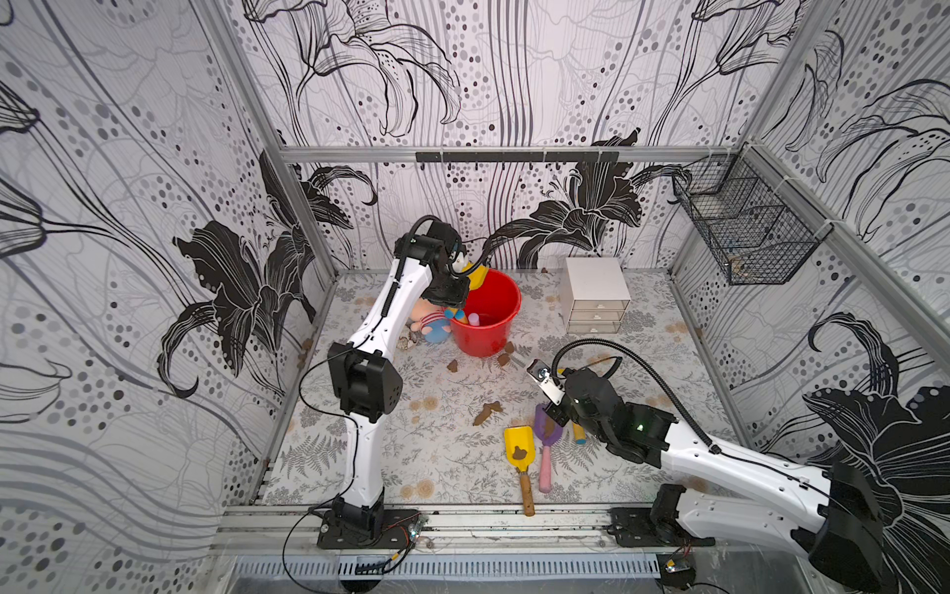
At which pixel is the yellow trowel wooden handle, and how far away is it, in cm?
(520, 441), 86.3 cm
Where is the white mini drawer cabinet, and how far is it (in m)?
(596, 296), 0.973 m
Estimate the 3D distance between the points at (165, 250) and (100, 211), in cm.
11.4
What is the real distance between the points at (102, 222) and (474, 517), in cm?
81.6
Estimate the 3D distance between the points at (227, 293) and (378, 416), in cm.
46.6
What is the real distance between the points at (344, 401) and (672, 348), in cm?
89.4
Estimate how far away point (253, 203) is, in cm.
85.7
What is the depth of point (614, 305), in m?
0.997
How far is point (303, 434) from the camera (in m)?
0.890
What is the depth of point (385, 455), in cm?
85.7
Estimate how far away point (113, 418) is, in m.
0.547
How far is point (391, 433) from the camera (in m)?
0.884
